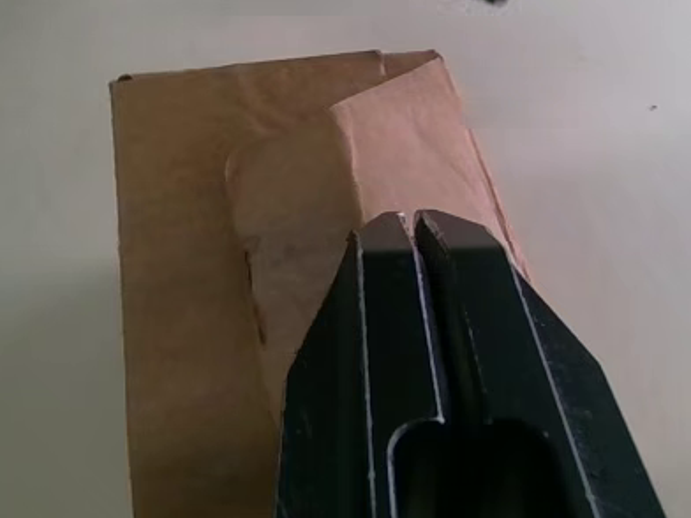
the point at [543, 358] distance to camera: 2.6 inches
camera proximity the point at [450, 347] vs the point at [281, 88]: the point at [450, 347]
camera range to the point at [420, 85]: 5.2 inches
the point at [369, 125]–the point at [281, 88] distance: 0.9 inches
